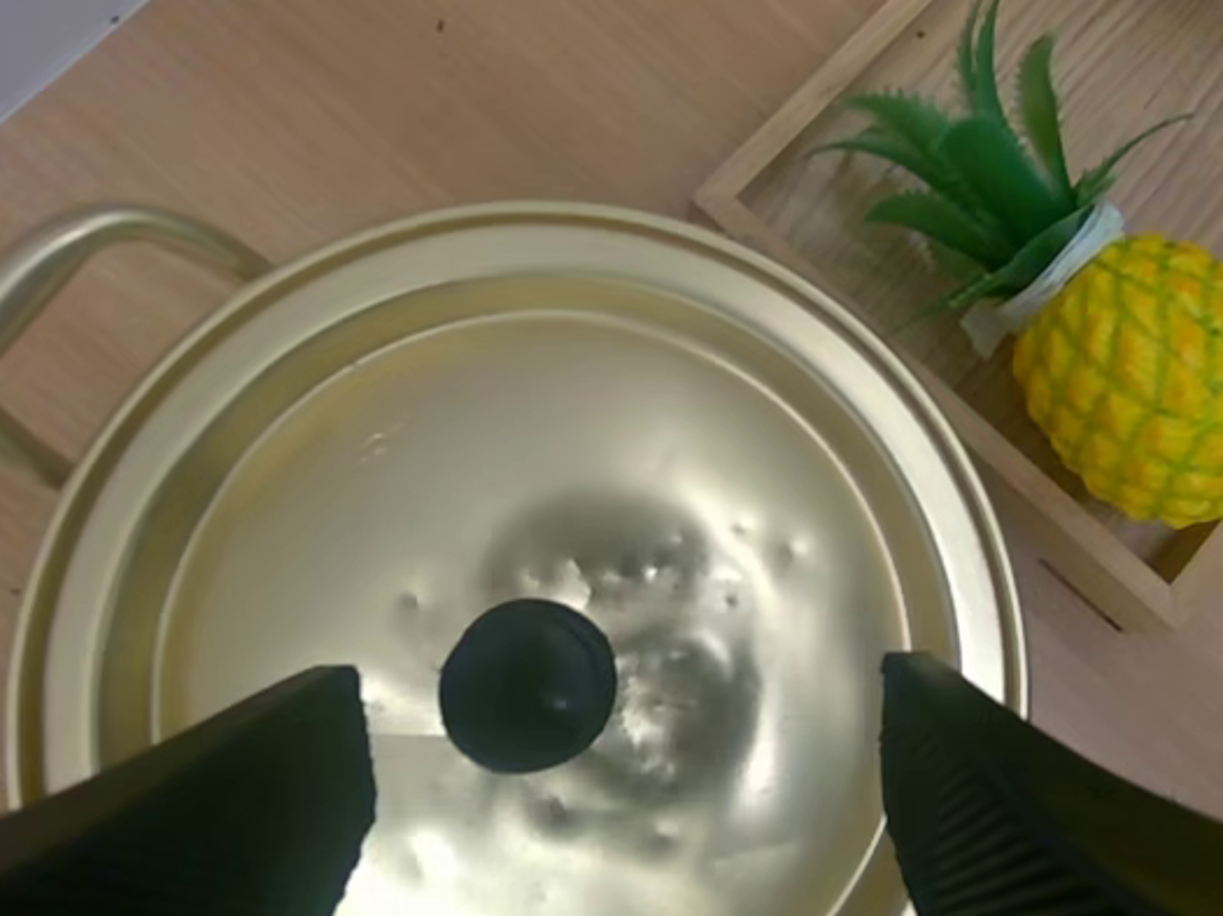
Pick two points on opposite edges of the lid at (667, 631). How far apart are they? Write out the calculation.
True size ~ 16.9 cm
Endpoints: (19, 631), (1021, 631)
Apparent size = 1021 - 19 = 1002 px
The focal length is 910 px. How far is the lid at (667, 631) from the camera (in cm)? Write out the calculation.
Distance from the camera = focal length * true size / apparent size = 910 * 16.9 / 1002 = 15.3 cm
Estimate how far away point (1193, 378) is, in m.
0.186
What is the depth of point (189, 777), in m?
0.082
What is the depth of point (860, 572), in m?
0.166
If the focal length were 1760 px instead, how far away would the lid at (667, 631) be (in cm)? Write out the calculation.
Distance from the camera = focal length * true size / apparent size = 1760 * 16.9 / 1002 = 29.7 cm
